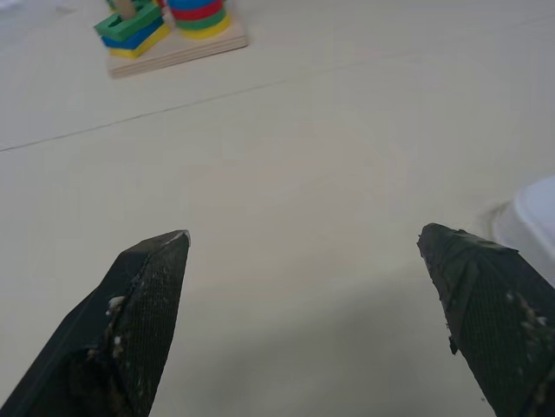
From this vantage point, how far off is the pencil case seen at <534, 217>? Its depth is about 6.3 inches.
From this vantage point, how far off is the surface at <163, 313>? Its depth is about 3.1 inches.
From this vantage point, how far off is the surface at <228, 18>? Its depth is about 12.8 inches.
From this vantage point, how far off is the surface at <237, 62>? Its depth is about 12.4 inches.
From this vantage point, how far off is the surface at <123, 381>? Its depth is about 2.4 inches.
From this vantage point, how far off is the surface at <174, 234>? Its depth is about 3.8 inches.
